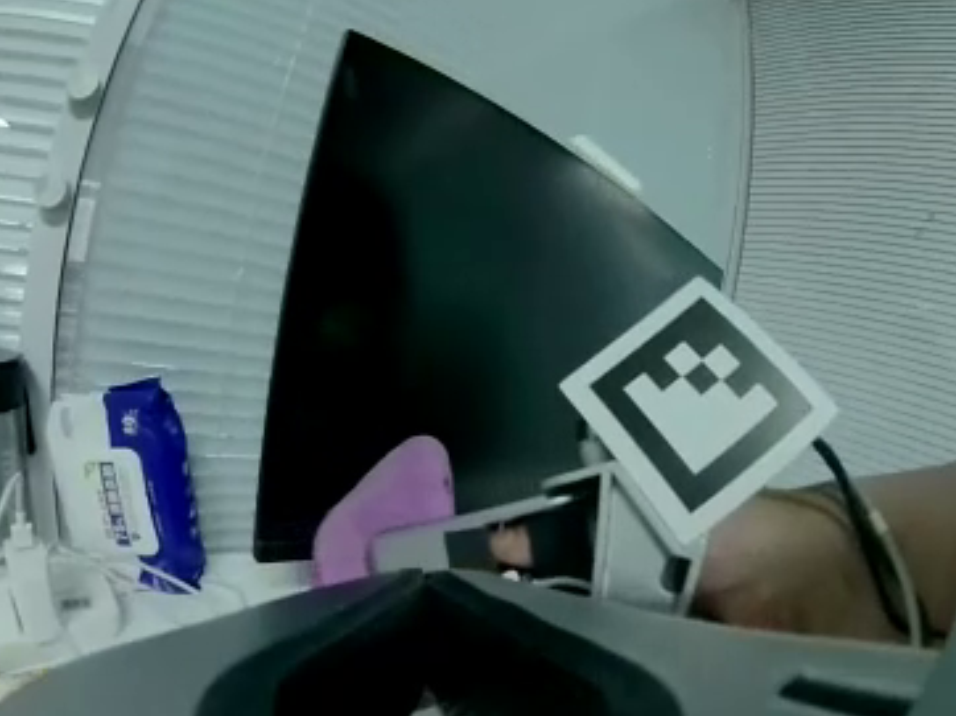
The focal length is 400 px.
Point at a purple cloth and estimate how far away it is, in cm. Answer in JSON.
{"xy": [408, 490], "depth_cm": 20.4}
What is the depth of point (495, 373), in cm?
32.6
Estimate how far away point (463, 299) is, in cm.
29.7
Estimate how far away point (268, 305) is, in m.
0.384
